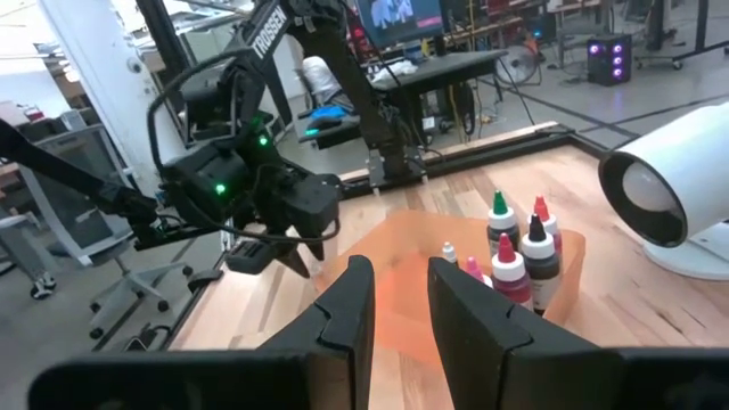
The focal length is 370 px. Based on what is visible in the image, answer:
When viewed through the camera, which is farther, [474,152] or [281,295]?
[474,152]

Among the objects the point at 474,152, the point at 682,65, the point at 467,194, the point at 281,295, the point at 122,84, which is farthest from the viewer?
the point at 682,65

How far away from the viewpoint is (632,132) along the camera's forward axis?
9.172ft

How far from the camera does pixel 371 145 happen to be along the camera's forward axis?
771 millimetres

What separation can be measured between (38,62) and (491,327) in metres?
5.226

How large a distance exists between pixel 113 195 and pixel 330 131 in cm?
65.6

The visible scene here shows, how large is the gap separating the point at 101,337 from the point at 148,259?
854 millimetres

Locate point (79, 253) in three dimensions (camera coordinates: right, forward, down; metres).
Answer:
(-1.526, 1.948, 0.247)

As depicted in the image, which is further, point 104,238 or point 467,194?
point 104,238

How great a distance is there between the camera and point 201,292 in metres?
0.616

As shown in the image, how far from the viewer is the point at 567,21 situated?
14.068ft

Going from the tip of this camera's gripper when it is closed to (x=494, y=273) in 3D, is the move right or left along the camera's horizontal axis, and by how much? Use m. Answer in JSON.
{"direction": "right", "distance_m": 0.104}

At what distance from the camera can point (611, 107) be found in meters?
3.318

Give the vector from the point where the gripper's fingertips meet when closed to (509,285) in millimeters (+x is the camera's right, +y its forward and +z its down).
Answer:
(113, 207, 49)

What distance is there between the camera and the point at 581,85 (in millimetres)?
4146

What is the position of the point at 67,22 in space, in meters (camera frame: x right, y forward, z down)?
(-2.575, 3.164, -1.600)

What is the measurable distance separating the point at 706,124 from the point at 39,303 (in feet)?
12.276

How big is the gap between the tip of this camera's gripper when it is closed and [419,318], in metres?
0.342

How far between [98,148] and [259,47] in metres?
2.256

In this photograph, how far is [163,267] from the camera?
260.7cm

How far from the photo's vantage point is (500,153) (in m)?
0.786

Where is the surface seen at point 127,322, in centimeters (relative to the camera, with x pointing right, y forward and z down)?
(-142.0, 218.0, 69.0)

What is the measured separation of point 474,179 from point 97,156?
226.6cm

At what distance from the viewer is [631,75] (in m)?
3.983

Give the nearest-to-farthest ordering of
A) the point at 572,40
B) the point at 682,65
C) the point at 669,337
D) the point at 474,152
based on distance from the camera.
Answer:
the point at 669,337, the point at 474,152, the point at 682,65, the point at 572,40

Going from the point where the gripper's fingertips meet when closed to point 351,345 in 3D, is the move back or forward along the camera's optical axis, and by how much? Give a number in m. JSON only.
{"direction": "back", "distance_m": 0.049}

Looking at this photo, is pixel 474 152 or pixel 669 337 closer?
pixel 669 337
